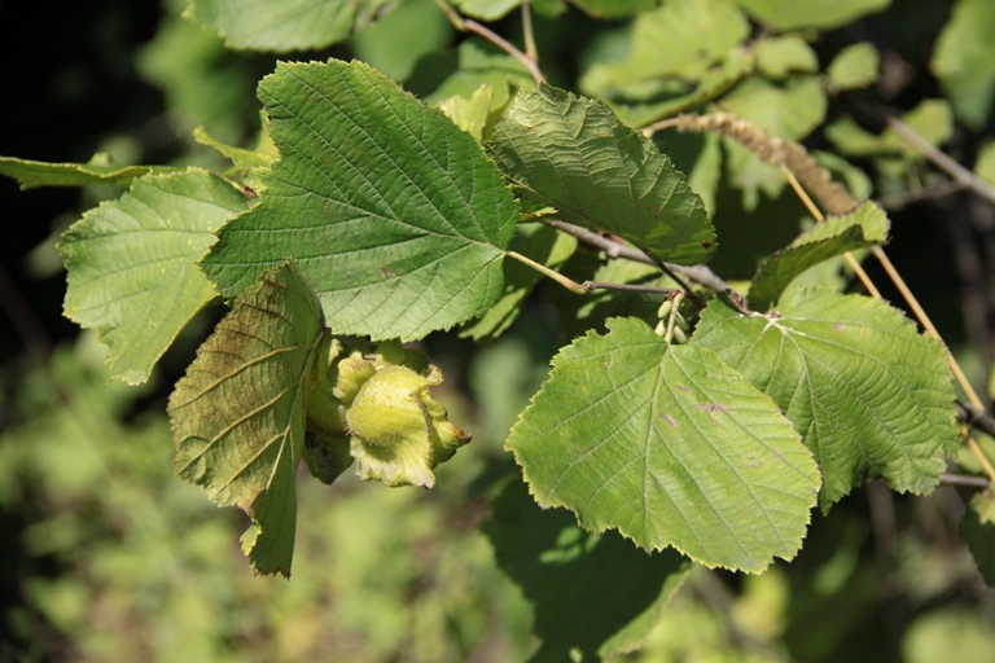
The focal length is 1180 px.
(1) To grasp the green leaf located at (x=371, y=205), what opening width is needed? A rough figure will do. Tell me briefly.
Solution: I'd estimate 8 cm.
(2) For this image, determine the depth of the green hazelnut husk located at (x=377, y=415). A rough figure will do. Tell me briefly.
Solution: Roughly 29 cm.
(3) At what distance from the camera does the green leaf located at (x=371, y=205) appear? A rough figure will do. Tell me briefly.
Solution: Looks like 30 cm.
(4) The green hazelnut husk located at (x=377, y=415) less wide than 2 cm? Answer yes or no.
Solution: No.
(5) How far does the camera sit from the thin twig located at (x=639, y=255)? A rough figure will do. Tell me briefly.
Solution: Roughly 33 cm from the viewpoint.
